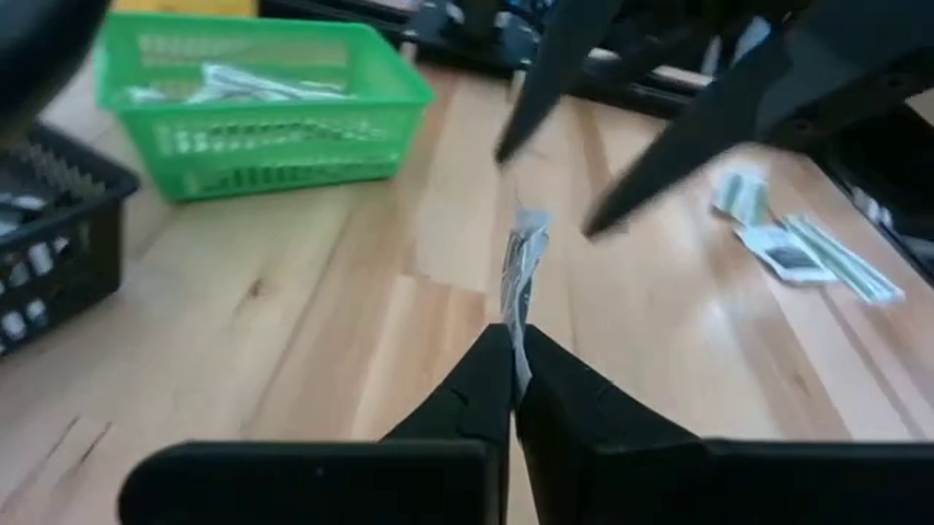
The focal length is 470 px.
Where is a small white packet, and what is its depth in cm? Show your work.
Location: (769, 241)
Opposite edges: (755, 226), (817, 283)
Span in the image = sqrt((817 - 755)^2 + (283 - 226)^2) = 84 px
Real span ≈ 5.7 cm
Depth = focal length * real span / span in the image = 470 * 5.7 / 84 = 31.9 cm
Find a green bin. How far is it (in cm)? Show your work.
Location: (225, 148)
Opposite edges: (101, 106), (426, 106)
Span in the image = 426 - 101 = 325 px
Real span ≈ 14.7 cm
Depth = focal length * real span / span in the image = 470 * 14.7 / 325 = 21.3 cm
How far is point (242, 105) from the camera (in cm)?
21.5
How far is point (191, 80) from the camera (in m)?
0.29
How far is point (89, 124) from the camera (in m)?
0.27
